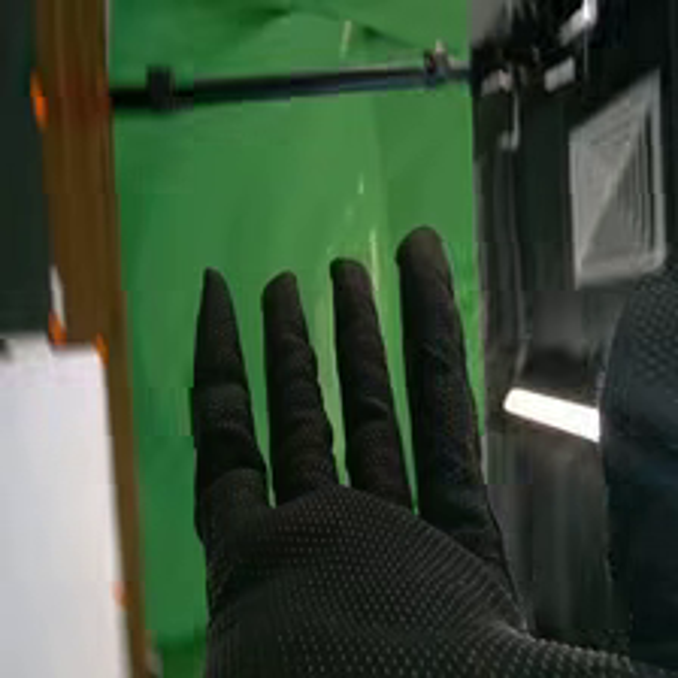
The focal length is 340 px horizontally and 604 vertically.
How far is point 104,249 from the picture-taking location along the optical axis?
40.9 cm

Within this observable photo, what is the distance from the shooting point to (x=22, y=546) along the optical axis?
0.258 m

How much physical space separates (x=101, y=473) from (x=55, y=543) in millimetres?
75

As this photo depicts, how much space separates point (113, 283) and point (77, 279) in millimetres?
82

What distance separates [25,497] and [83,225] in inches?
6.78

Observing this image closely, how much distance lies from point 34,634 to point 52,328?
0.142 metres

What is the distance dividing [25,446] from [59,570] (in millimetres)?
70

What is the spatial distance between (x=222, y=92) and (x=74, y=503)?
323mm

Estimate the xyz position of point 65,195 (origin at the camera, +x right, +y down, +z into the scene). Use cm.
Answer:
(-27.2, -7.8, 33.2)

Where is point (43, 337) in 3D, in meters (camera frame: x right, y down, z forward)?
(-0.258, 0.000, 0.292)

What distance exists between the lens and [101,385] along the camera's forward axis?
378mm

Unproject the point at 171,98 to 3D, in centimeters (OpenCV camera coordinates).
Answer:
(-22.6, -17.7, 44.8)

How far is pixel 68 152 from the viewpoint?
1.119 feet

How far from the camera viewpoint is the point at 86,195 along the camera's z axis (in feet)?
1.220

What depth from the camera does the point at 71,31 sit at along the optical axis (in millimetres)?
357

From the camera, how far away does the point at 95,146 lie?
15.52 inches

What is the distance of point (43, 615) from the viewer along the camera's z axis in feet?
0.896

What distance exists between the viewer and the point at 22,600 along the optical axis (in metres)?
0.255
